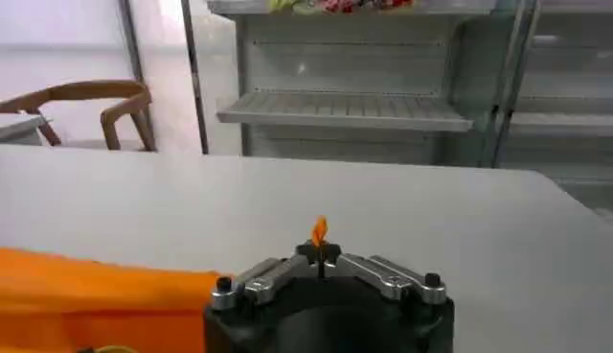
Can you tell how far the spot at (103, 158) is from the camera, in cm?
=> 59.8 centimetres.
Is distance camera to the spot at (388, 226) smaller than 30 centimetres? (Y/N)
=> N.
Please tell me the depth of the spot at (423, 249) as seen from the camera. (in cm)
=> 35.6 centimetres.
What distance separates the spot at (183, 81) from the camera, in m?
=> 1.774 metres.
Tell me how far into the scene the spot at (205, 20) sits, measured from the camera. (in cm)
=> 109.3 centimetres.
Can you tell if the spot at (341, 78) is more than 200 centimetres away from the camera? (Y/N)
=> N.
